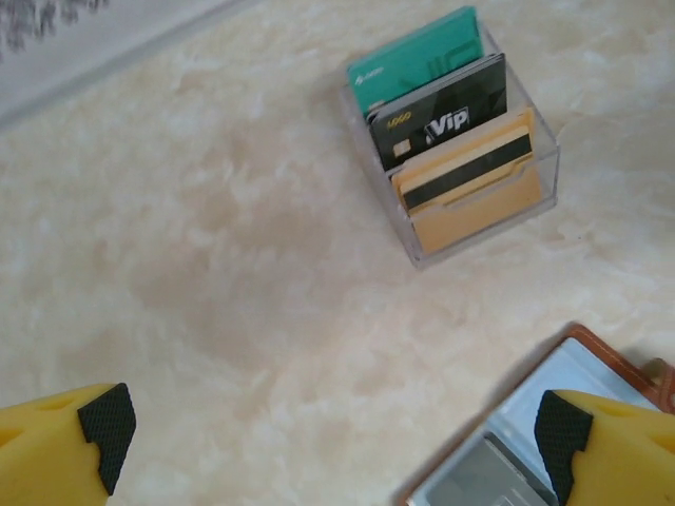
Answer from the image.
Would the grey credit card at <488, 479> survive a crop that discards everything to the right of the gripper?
No
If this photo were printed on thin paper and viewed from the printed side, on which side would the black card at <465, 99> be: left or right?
Right
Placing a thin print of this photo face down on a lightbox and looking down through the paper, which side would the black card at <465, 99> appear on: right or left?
Left
